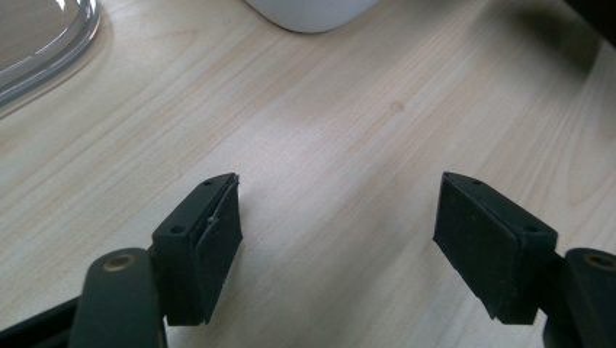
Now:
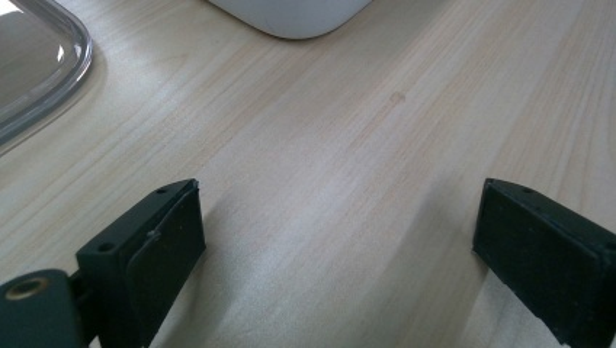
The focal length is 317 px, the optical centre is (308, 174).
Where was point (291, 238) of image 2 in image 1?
[287, 230]
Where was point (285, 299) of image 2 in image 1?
[278, 284]
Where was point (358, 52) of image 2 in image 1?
[366, 54]
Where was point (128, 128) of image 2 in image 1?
[136, 103]
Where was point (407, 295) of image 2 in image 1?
[381, 289]
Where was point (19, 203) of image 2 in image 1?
[26, 169]
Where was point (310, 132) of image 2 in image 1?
[313, 131]
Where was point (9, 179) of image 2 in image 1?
[14, 142]
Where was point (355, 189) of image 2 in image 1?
[348, 191]
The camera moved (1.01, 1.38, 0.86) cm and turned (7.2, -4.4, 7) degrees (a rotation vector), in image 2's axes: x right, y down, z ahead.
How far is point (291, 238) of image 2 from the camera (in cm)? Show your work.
Match in image 1: (287, 230)
Lens distortion: small
Corrected for the turn = (287, 230) rotated by (-7.2, 4.4, -7) degrees = (321, 273)
Parallax in y = 273 - 238 = 35 px
Pixels from centre = 273 - 174 = 99 px
Depth = (focal length * move down - pixels from centre * move ahead) / parallax = (317 * 1.38 - 99 * 0.86) / 35 = (437.46 - 85.14) / 35 = 352.32 / 35 = 10.1 cm
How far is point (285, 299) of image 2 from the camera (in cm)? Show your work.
Match in image 1: (278, 284)
Lens distortion: small
Corrected for the turn = (278, 284) rotated by (-7.2, 4.4, -7) degrees = (318, 332)
Parallax in x = 318 - 285 = 33 px
Pixels from centre = 318 - 308 = 10 px
Depth = (focal length * move right - pixels from centre * move ahead) / parallax = (317 * 1.01 - 10 * 0.86) / 33 = (320.17 - 8.6) / 33 = 311.57 / 33 = 9.4 cm
